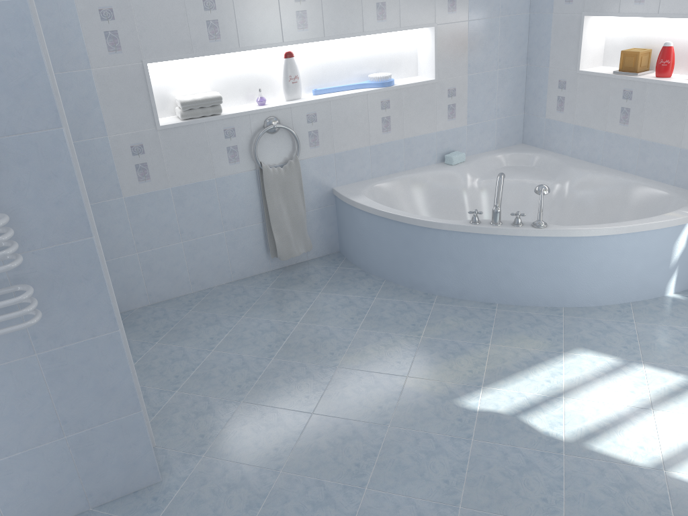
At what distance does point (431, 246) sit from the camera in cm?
323

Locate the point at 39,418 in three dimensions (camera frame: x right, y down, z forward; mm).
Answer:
(-984, 519, 1929)

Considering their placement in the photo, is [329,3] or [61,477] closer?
[61,477]

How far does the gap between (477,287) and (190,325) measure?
1.57 metres

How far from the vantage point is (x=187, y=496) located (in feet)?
7.08

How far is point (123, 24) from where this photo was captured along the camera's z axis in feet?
9.55

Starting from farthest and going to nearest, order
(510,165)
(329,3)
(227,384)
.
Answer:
(510,165) → (329,3) → (227,384)

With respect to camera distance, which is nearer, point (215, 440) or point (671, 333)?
point (215, 440)

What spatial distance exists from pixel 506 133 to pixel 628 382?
2221 mm

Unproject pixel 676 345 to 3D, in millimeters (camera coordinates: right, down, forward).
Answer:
(1537, 403, 2757)

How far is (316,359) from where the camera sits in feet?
9.41

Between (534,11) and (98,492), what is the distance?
373 cm

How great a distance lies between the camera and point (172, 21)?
3006 mm

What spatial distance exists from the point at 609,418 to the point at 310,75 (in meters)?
2.50

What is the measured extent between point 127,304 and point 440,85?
7.76ft

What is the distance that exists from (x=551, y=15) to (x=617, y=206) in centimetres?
131

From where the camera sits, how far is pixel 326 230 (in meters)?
3.86

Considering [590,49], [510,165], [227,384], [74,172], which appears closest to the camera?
[74,172]

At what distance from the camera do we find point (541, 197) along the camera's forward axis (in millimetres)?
3041

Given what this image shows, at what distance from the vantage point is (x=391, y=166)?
3909mm

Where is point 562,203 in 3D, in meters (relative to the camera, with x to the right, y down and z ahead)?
(1.37, -0.35, 3.76)

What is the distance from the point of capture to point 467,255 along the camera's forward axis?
3151mm
